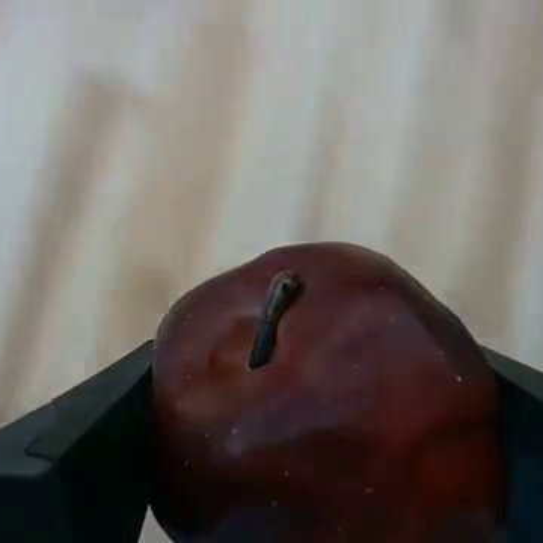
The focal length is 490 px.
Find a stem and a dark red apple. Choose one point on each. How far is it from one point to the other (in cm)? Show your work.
Stem: pixel (269, 317), depth: about 7.8 cm
Dark red apple: pixel (319, 392), depth: about 7.4 cm
Gap across the image: about 1.3 cm
Depth gap = 7.8 - 7.4 = 0.4 cm
Straight-line distance = sqrt(gap across the image^2 + depth gap^2) = sqrt(1.3^2 + 0.4^2) = 1.4 cm
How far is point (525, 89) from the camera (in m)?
0.278
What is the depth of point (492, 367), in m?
0.087
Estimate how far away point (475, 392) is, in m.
0.079
